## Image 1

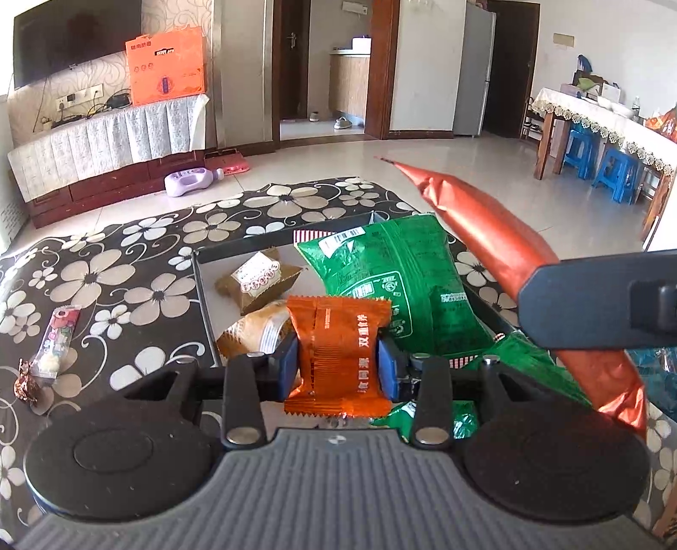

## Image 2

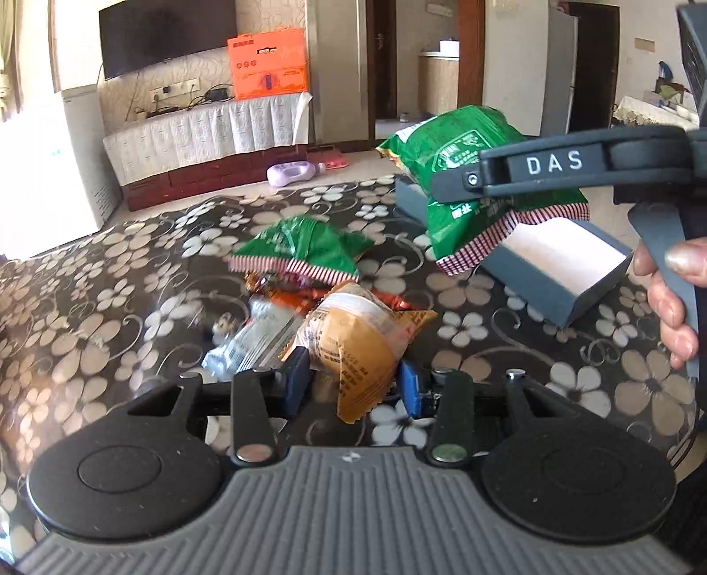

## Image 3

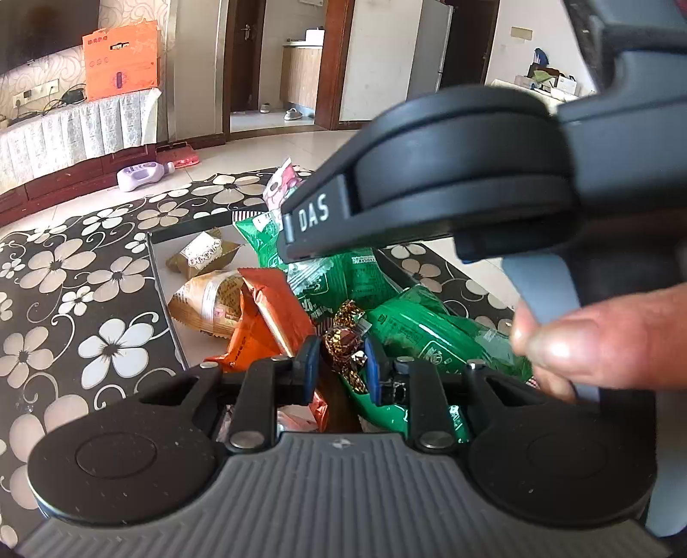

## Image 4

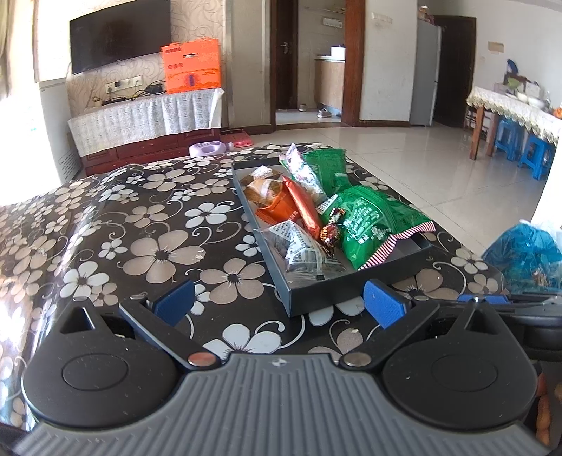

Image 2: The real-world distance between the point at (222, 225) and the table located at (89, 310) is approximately 0.219 m.
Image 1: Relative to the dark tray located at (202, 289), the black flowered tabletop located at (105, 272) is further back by 0.057 m.
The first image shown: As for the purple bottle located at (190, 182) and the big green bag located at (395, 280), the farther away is the purple bottle.
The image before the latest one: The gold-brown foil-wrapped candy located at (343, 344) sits 0.153 m from the camera.
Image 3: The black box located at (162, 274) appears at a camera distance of 0.258 m.
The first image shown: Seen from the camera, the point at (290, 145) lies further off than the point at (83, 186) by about 1.046 m.
